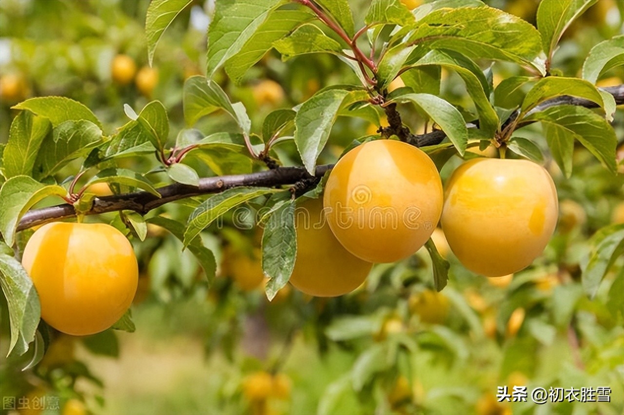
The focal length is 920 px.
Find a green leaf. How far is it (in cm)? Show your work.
Location: (478, 35)
Edge pixels: (395, 35), (539, 43)
Apparent size = sqrt((539 - 395)^2 + (43 - 35)^2) = 144 px
True size: about 6.0 cm
Depth = focal length * true size / apparent size = 920 * 6.0 / 144 = 38.3 cm
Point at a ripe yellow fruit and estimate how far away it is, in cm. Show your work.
Location: (383, 200)
Edge pixels: (364, 259), (401, 142)
Apparent size = sqrt((401 - 364)^2 + (259 - 142)^2) = 123 px
True size: about 5.2 cm
Depth = focal length * true size / apparent size = 920 * 5.2 / 123 = 38.9 cm
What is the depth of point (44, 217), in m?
0.419
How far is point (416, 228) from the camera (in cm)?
38.5
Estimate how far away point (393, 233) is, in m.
0.382
